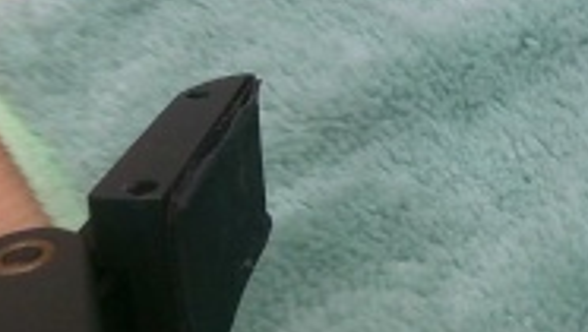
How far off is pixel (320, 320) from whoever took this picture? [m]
0.107 m.
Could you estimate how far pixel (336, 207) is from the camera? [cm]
11.4 cm.
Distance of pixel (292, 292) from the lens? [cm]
11.0 cm.
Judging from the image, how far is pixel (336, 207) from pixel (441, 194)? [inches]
0.7 in.
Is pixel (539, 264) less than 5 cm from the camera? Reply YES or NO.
NO.
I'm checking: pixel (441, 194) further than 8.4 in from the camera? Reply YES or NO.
NO.
